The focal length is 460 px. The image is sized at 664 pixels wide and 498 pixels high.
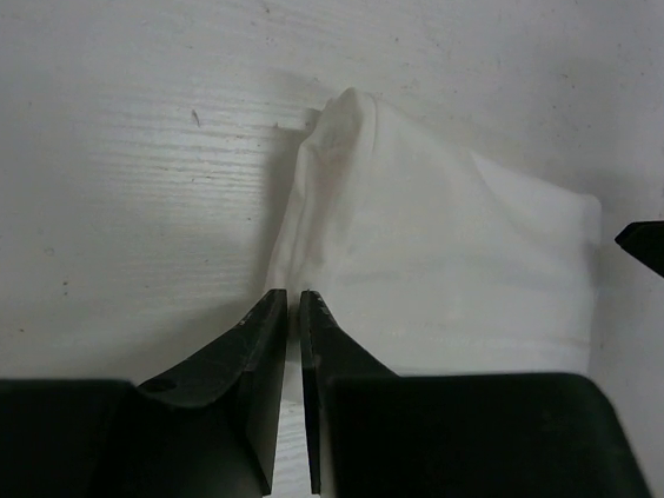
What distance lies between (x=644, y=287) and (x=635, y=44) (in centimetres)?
14.9

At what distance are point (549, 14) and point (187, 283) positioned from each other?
0.767ft

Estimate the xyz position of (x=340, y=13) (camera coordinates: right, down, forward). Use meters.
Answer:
(0.003, -0.095, 0.185)

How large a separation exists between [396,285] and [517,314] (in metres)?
0.079

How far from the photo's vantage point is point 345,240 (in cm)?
16.0

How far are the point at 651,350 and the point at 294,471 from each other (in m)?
0.248

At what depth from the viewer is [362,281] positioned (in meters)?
0.171

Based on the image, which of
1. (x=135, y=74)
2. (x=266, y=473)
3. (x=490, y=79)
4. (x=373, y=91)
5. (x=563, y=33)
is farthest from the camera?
(x=563, y=33)

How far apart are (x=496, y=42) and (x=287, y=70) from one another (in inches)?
4.60

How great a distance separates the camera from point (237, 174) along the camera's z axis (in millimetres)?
163

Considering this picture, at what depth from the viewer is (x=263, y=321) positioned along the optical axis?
0.374 feet

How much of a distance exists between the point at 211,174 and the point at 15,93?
0.062 meters

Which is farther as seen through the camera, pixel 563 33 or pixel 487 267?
pixel 563 33

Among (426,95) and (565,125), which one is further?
(565,125)

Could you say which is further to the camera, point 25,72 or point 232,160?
point 232,160

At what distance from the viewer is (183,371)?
0.081 metres

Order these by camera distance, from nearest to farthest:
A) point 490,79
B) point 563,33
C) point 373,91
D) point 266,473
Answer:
point 266,473
point 373,91
point 490,79
point 563,33

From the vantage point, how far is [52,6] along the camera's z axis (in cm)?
13.4

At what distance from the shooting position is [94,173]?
14.0cm

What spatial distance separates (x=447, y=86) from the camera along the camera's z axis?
0.213 metres

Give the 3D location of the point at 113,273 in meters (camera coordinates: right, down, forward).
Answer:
(-0.070, 0.008, 0.143)

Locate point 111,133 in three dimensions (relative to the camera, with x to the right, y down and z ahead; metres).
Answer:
(-0.071, -0.037, 0.143)

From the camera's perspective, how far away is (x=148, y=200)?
148mm
